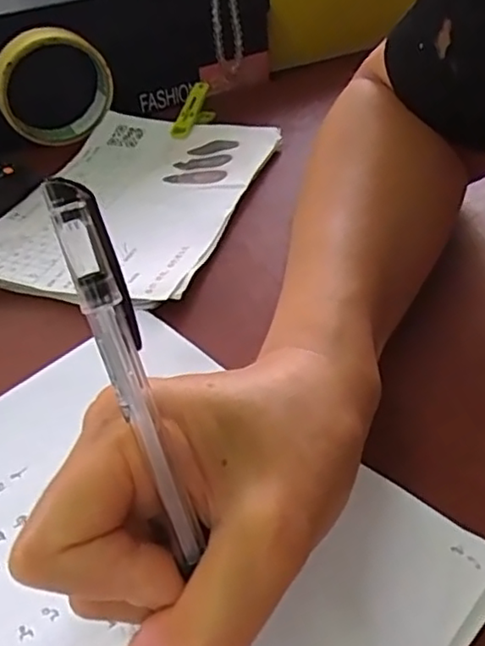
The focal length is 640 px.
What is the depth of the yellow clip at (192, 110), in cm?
51.2
